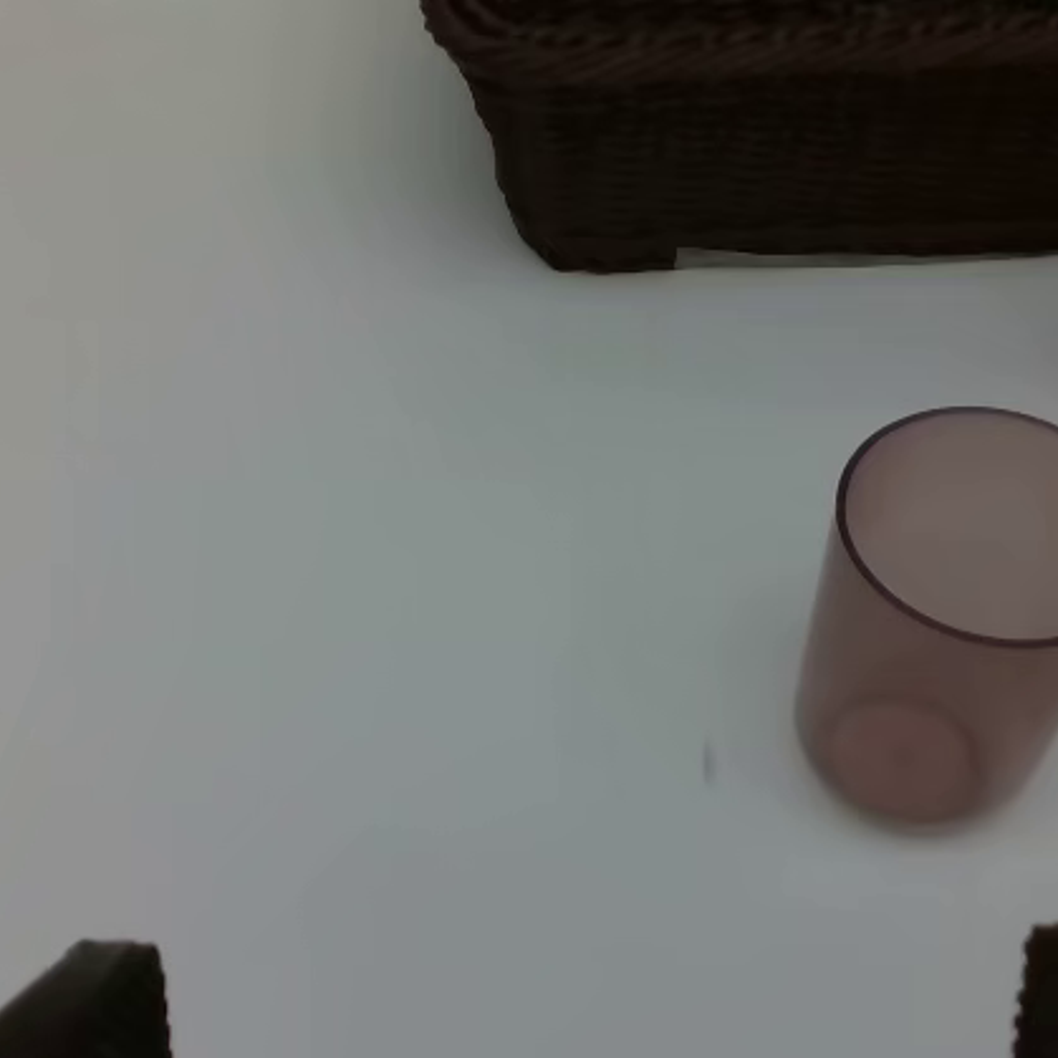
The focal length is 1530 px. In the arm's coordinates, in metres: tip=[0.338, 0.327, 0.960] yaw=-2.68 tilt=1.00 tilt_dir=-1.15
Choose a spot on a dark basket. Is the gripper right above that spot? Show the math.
Dark basket: at (662, 122)
Going straight down, the gripper lands: below the image
Offset right in the image: about 0.045 m
Offset up in the image: about 0.340 m
Image right, in the arm's axes = (cos(yaw), sin(yaw)) = (cos(-2.68), sin(-2.68)) = (-0.895, -0.445)
Image up, in the arm's axes = (-sin(yaw), cos(yaw)) = (0.445, -0.895)
Move = offset right * image right + offset up * image up = 0.045 * (-0.895, -0.445) + 0.340 * (0.445, -0.895) = (0.111, -0.324) m
Target = tip + move = (0.338, 0.327) + (0.111, -0.324) = (0.449, 0.003) m
Distance to move = sqrt(0.111^2 + (-0.324)^2) = 0.342 m
Lined up (within 0.02 m)? 0.342 >= 0.02, so no
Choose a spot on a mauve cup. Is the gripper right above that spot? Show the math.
Mauve cup: at (986, 569)
Going straight down, the gripper lands: below the image
Offset right in the image: about 0.116 m
Offset up in the image: about 0.175 m
Image right, in the arm's axes = (cos(yaw), sin(yaw)) = (cos(-2.68), sin(-2.68)) = (-0.895, -0.445)
Image up, in the arm's axes = (-sin(yaw), cos(yaw)) = (0.445, -0.895)
Move = offset right * image right + offset up * image up = 0.116 * (-0.895, -0.445) + 0.175 * (0.445, -0.895) = (-0.026, -0.208) m
Target = tip + move = (0.338, 0.327) + (-0.026, -0.208) = (0.312, 0.119) m
Distance to move = sqrt((-0.026)^2 + (-0.208)^2) = 0.210 m
Lined up (within 0.02 m)? 0.210 >= 0.02, so no
